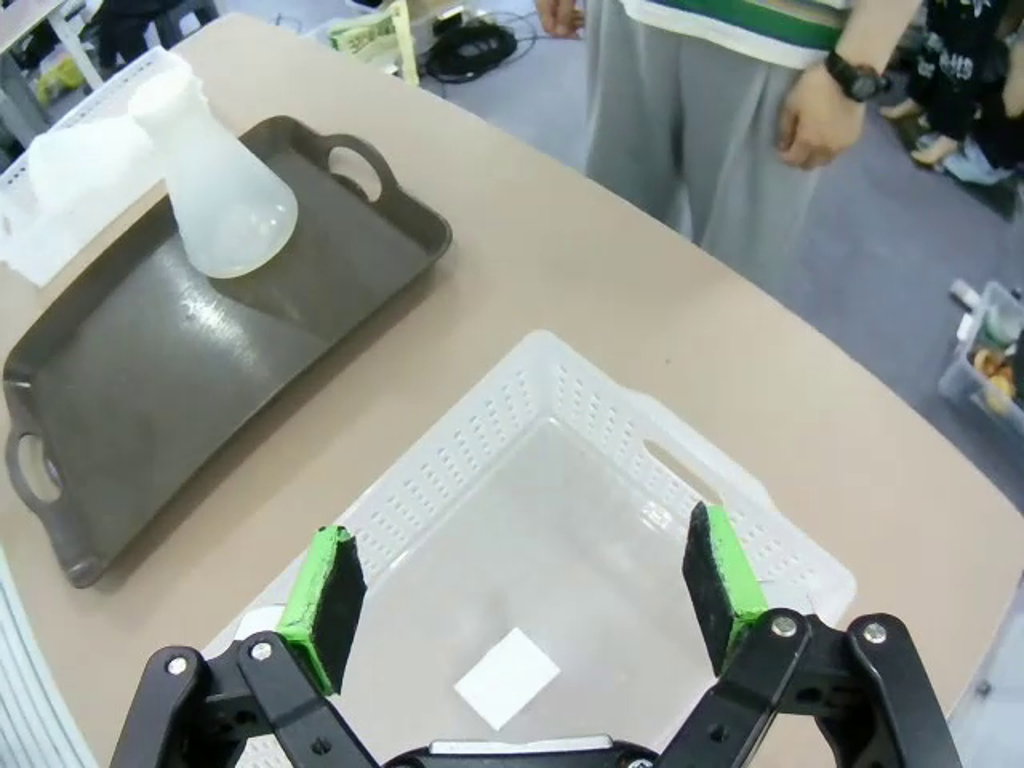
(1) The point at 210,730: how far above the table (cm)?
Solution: 24.8 cm
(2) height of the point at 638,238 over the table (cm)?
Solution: 0.0 cm
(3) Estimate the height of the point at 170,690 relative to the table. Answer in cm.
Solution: 25.9 cm
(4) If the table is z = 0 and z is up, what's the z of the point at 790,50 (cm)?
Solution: 3.5 cm
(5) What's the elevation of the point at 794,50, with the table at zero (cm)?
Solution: 3.6 cm
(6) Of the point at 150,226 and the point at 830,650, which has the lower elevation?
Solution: The point at 150,226
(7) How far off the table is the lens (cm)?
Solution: 34.0 cm
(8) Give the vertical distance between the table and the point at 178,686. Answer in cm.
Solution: 25.8 cm
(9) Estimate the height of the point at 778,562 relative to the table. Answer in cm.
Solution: 5.4 cm
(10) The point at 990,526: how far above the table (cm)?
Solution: 0.0 cm
